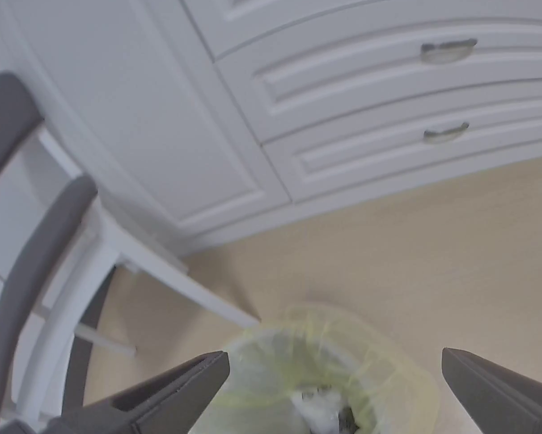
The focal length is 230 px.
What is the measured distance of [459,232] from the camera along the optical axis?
405 mm

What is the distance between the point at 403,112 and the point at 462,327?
43.7cm

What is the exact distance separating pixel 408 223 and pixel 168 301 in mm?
759

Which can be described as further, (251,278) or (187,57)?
(251,278)

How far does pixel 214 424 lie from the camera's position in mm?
228

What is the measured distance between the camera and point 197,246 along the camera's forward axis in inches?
31.08

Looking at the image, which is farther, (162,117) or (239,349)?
(162,117)

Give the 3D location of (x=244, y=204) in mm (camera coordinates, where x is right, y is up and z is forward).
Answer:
(-69, 33, 628)

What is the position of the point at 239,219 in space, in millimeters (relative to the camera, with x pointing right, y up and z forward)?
(-89, -5, 678)

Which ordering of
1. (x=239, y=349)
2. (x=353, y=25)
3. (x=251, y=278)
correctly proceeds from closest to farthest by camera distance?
(x=239, y=349) < (x=353, y=25) < (x=251, y=278)

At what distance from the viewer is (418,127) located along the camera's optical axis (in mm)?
413

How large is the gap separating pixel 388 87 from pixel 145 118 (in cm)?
48.3

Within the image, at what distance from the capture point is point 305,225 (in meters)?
0.647

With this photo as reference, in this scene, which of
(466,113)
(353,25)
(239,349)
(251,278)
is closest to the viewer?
(239,349)

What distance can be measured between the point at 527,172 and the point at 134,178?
1.050 m

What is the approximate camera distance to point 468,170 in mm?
470

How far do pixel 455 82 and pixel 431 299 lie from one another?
43.3cm

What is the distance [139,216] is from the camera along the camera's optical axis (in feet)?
2.246

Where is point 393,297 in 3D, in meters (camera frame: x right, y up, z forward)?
(0.240, -0.162, 0.402)

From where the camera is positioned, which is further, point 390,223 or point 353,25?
point 390,223

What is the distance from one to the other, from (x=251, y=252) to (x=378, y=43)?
59.0 centimetres

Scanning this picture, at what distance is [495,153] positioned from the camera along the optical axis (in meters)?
0.414

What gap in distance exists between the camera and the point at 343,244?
0.544 m
